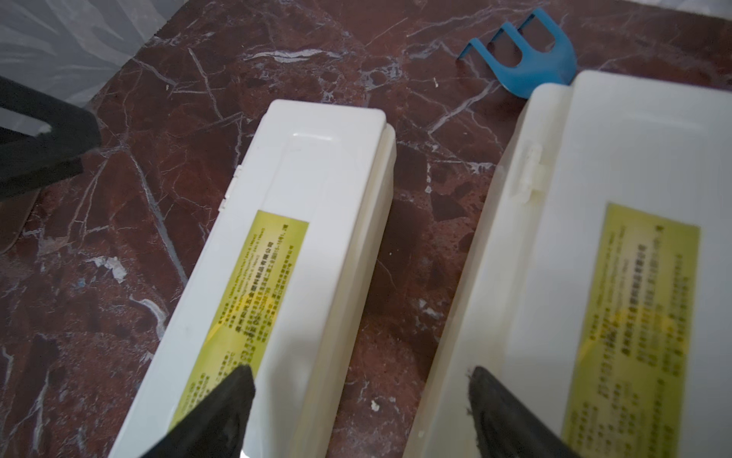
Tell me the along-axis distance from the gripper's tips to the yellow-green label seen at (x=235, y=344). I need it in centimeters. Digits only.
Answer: 1.8
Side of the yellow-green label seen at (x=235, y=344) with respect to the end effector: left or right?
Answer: left
